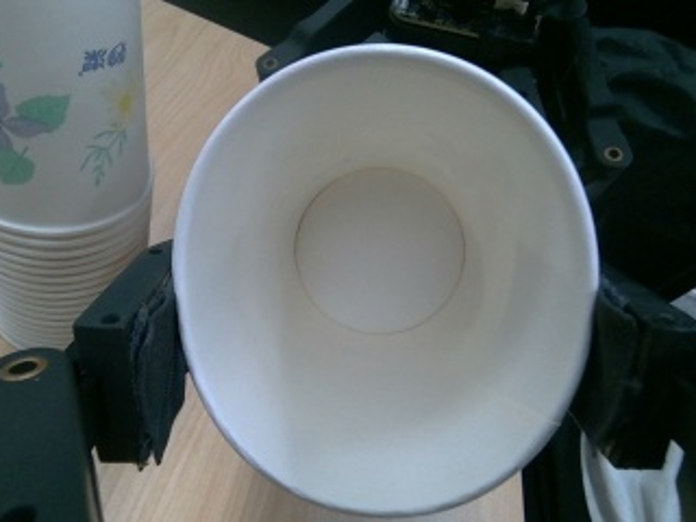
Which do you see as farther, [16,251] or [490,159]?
[16,251]

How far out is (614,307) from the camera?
0.257 feet

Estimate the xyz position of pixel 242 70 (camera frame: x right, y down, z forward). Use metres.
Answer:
(-0.099, -0.179, 0.436)

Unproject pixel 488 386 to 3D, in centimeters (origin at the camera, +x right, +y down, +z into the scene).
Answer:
(2.7, 2.4, 9.3)

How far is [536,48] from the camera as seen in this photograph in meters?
0.157

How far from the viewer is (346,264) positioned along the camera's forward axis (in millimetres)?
133

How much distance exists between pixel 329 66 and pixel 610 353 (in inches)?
2.57

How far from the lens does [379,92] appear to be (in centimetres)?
8.7

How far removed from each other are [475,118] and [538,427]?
54 mm

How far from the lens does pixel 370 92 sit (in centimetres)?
8.7

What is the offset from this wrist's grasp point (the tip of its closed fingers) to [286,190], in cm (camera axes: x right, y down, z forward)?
(-1.5, -1.8, -0.4)

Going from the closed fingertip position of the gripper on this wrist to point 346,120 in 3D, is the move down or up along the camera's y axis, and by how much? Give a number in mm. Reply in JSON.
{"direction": "up", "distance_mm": 30}

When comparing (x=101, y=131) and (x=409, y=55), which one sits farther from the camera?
(x=101, y=131)

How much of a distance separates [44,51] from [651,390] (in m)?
0.151

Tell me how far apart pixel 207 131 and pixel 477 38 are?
25.8 centimetres

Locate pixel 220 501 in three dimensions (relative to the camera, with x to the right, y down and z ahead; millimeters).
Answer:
(-57, 108, 207)

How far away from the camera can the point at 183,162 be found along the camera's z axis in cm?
33.3

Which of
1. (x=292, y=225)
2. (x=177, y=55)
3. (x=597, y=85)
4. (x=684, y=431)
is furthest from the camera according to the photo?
(x=177, y=55)

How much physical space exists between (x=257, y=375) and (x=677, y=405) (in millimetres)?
70

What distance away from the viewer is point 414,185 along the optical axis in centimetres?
12.3

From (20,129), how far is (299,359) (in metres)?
0.104

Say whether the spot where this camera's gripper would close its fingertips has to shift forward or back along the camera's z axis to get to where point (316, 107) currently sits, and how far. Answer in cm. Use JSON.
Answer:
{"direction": "back", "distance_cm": 2.4}

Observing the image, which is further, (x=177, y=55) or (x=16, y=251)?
(x=177, y=55)

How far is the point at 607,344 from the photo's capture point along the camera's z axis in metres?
0.079

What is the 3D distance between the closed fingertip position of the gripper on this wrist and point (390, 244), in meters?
0.021

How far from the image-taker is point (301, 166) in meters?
0.104

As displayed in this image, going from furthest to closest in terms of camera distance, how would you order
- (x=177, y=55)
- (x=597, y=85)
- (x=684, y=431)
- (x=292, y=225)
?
(x=177, y=55), (x=597, y=85), (x=292, y=225), (x=684, y=431)
